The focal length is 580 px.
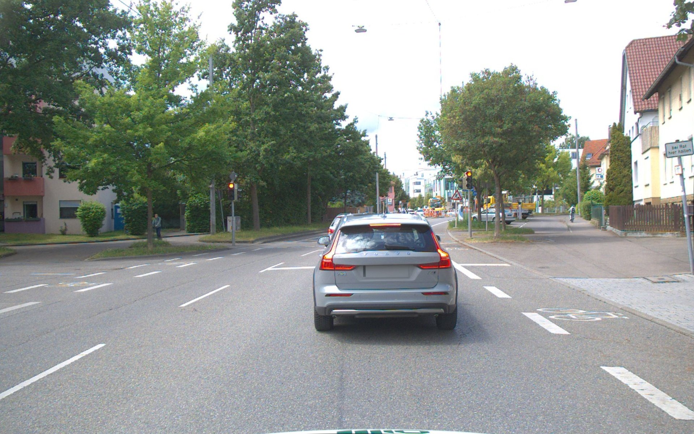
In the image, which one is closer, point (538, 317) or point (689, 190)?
point (538, 317)

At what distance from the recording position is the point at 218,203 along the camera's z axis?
45289 mm

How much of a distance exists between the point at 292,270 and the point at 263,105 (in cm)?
2400

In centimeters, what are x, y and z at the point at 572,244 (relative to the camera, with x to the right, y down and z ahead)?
(872, 116, 2314)

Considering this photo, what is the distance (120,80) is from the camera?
28215 millimetres

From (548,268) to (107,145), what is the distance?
1794cm

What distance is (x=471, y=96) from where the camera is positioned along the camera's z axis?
2517cm

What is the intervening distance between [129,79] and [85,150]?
4.40 metres

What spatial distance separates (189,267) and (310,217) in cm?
3190

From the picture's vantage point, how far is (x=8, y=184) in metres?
39.9

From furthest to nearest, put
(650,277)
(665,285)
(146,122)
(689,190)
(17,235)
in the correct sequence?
1. (17,235)
2. (689,190)
3. (146,122)
4. (650,277)
5. (665,285)

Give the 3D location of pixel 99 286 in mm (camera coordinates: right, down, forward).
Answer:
(-6211, 1705, 14322)

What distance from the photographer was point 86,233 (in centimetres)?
4171

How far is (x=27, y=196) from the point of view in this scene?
4017 centimetres

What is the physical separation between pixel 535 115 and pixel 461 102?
304 cm

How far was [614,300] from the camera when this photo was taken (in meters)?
10.1

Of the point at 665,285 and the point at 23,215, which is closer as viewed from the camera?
the point at 665,285

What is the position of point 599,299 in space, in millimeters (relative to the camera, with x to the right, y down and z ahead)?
(4393, 1460, 10397)

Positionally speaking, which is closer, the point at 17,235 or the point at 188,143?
the point at 188,143

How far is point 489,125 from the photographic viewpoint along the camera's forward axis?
78.9 ft

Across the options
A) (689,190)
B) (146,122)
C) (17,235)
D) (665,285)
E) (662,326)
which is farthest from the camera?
(17,235)

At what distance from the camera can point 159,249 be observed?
26.4 meters

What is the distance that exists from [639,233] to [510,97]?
26.9 feet
